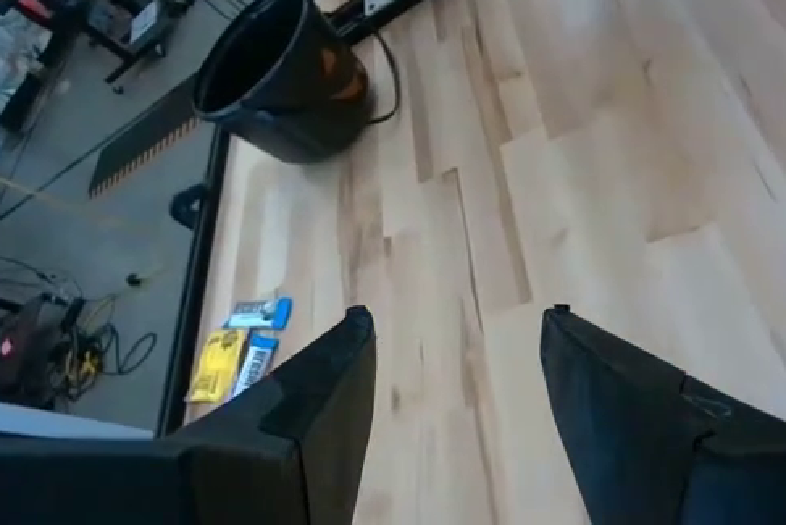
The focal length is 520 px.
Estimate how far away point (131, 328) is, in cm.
241.3
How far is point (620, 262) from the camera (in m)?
0.361
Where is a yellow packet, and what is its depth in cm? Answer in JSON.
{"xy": [220, 354], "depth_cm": 55.6}
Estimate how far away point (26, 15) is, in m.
4.884
